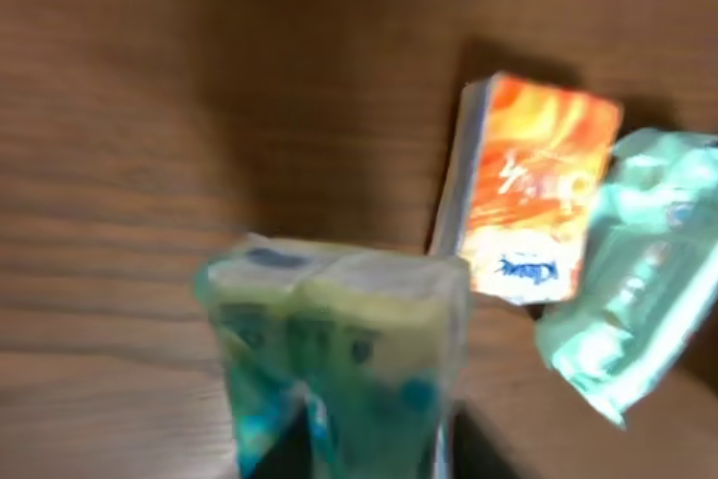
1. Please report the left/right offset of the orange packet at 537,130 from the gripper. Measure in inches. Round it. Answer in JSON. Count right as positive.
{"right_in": 2}
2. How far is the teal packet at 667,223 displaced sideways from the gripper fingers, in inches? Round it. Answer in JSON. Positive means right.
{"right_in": 4}
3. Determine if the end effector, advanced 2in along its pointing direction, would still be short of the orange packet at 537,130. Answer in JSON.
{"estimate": true}
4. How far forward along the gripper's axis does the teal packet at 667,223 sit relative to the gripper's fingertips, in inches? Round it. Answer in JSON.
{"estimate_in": 4}
